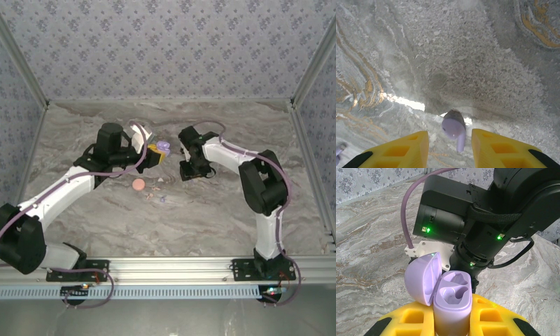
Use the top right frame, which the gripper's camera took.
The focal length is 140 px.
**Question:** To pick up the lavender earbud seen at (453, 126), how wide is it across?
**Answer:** 0.016 metres

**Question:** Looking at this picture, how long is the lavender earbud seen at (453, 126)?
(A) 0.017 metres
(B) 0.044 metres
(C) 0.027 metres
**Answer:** C

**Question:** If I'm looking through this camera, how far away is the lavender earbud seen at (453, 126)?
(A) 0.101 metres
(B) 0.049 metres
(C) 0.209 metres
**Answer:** A

